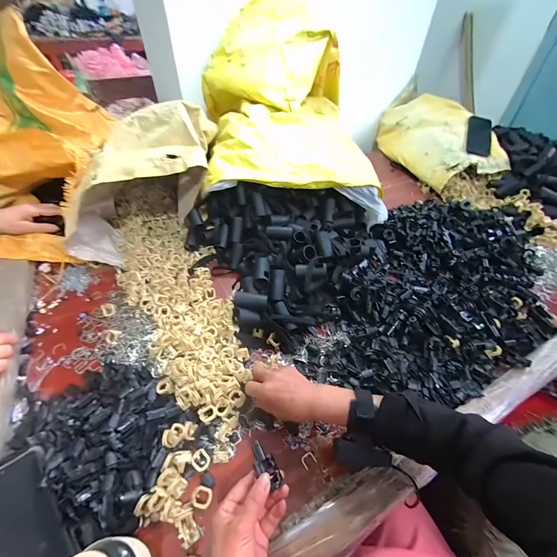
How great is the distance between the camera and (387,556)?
36.4cm

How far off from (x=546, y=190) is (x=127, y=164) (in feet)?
3.526

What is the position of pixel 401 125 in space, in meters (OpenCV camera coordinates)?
(0.493, -0.613, 1.067)

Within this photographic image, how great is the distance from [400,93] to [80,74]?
152.5cm

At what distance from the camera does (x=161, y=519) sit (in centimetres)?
32.8

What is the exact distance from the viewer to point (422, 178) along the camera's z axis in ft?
3.014

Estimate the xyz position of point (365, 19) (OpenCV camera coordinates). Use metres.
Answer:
(0.383, -1.139, 1.172)

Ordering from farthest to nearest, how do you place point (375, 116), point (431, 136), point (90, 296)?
point (375, 116), point (431, 136), point (90, 296)

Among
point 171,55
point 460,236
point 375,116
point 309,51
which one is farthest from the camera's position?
point 375,116

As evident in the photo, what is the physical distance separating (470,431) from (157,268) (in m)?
0.606

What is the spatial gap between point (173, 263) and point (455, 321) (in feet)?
1.981

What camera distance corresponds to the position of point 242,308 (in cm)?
49.3

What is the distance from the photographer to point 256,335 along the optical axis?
51.6cm

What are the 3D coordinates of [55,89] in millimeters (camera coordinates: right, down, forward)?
(-613, -519, 732)

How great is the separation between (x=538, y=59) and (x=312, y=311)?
1.614 metres

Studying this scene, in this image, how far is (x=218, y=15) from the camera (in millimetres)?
791

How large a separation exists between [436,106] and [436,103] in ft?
0.083

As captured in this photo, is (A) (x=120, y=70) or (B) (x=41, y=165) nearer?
(B) (x=41, y=165)

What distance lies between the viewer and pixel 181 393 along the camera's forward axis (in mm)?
427

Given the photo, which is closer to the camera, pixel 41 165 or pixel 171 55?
pixel 41 165

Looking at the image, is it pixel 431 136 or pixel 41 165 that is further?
pixel 431 136

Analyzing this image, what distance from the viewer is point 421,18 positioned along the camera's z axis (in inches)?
39.55

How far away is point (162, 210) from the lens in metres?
0.702
